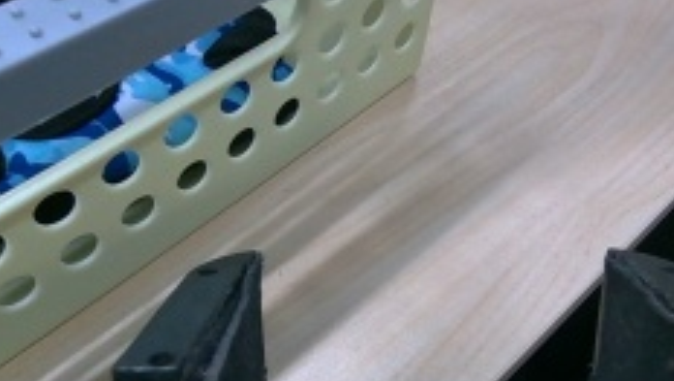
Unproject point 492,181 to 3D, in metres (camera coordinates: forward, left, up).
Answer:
(0.182, -0.045, 0.002)

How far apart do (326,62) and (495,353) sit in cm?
8.3

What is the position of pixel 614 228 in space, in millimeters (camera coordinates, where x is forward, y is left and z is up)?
(172, -78, -11)

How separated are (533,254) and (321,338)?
0.062 metres

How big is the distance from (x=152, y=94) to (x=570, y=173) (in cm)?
12.0

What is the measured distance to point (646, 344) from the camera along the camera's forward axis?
0.264 ft

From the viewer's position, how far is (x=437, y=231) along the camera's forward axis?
170 mm

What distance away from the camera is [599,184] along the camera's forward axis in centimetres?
18.1

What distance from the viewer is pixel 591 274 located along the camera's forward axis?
0.533 feet

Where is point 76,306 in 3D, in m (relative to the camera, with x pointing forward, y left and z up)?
(0.151, 0.061, -0.028)

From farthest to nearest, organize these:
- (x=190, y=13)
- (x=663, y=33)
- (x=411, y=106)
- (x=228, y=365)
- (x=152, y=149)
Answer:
(x=663, y=33), (x=411, y=106), (x=152, y=149), (x=190, y=13), (x=228, y=365)

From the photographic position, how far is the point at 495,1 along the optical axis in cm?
23.4

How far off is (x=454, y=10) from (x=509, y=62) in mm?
31

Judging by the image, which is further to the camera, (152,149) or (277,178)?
(277,178)

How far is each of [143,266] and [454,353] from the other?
0.263 feet

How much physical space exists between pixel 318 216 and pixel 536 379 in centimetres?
17.0

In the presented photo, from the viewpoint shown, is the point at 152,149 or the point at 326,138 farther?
the point at 326,138

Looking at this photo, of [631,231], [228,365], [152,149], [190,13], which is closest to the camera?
[228,365]

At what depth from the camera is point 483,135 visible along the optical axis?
7.59 inches

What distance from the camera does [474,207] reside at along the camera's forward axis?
175 millimetres

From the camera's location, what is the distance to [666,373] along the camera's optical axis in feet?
0.248

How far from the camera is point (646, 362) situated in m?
0.080
